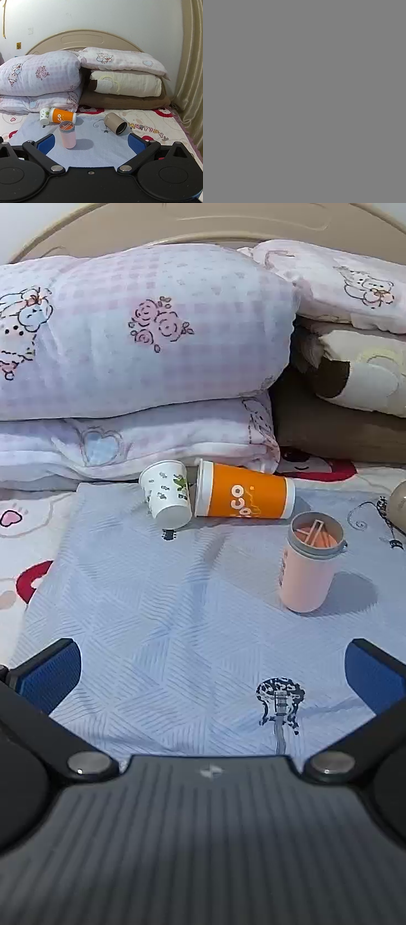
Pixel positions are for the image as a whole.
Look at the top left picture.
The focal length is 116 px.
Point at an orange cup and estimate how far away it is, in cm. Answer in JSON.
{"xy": [62, 117], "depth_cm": 57.9}
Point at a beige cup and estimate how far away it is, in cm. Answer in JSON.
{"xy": [116, 123], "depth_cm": 52.7}
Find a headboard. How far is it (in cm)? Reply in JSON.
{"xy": [83, 37], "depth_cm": 91.6}
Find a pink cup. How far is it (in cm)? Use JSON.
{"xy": [68, 135], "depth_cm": 42.3}
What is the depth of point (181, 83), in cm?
94.2
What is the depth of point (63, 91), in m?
0.660
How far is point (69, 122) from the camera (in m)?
0.457
